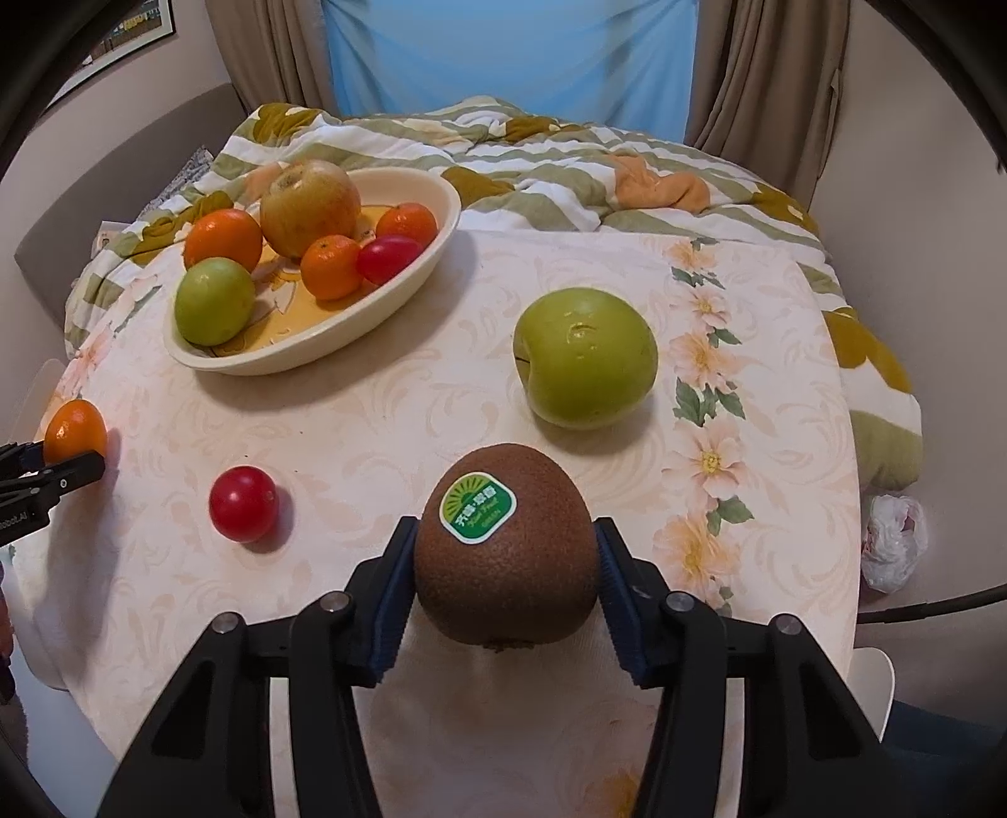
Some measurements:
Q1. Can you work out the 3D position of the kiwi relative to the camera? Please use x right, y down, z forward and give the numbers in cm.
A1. (0.1, 3.2, 8.7)

